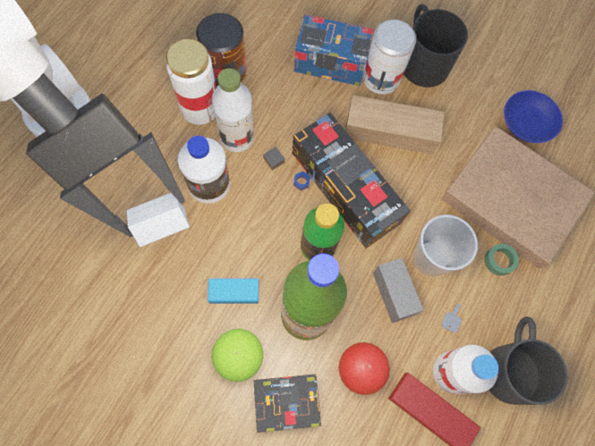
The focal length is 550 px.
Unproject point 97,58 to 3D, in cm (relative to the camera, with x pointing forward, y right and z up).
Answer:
(95.0, -34.6, 28.6)

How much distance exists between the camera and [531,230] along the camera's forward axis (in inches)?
33.36

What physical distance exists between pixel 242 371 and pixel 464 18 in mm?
744

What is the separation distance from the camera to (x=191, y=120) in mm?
902

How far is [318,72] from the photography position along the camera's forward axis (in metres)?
0.944

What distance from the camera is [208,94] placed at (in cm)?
84.4

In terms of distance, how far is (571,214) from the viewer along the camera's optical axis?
0.858 meters

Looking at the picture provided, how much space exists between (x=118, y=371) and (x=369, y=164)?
1.564ft

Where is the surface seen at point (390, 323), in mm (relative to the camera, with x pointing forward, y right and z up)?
(830, 140, -151)

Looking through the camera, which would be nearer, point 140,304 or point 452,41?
point 140,304

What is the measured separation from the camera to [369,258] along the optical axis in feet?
2.821

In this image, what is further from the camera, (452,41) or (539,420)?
(452,41)

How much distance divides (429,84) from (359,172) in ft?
0.807

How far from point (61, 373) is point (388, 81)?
0.675m

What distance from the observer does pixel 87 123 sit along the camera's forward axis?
1.914 ft

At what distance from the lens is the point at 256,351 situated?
0.754 meters

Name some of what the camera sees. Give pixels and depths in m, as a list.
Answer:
- cup (445, 246): 0.857 m
- bottle (312, 297): 0.601 m
- nut (303, 176): 0.890 m
- mug (529, 369): 0.814 m
